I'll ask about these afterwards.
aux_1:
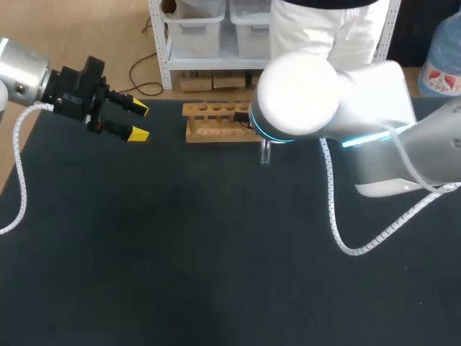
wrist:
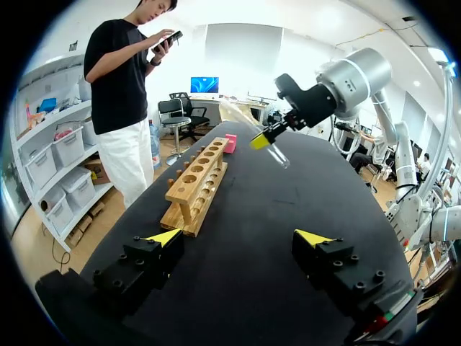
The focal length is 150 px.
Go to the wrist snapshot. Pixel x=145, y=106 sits 0.60 metres from the camera.
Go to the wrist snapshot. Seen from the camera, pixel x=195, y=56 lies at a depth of 2.28 metres.
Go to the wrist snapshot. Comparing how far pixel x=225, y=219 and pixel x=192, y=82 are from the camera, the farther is pixel x=192, y=82.
